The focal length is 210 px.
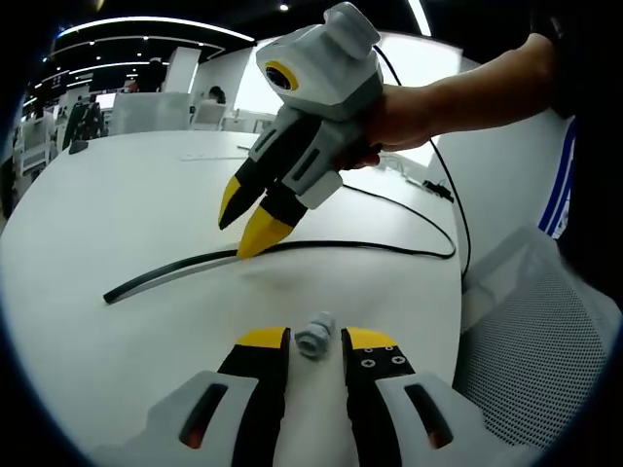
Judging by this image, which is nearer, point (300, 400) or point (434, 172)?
point (300, 400)

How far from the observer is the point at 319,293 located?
0.586 feet

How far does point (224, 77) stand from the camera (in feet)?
12.568

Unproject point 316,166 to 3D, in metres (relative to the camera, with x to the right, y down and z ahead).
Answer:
(0.001, -0.045, 0.130)

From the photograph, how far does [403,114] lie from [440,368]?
0.213 meters

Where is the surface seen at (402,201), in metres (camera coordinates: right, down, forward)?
(0.287, -0.110, 0.627)

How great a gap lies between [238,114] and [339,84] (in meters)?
4.378

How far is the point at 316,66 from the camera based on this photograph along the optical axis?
0.281 feet

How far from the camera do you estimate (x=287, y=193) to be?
0.470 ft

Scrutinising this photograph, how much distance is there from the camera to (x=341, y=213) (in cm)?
36.0

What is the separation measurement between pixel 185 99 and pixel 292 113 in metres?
1.070

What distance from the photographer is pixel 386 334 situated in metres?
0.155

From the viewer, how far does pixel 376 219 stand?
0.390m

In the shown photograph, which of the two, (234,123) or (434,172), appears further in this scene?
(234,123)

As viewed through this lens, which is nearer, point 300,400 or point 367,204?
point 300,400

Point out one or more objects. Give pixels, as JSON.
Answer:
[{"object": "small grey cable gland", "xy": [313, 336]}]

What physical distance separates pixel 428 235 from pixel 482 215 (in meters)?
2.101

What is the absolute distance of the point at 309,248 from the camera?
23.6cm
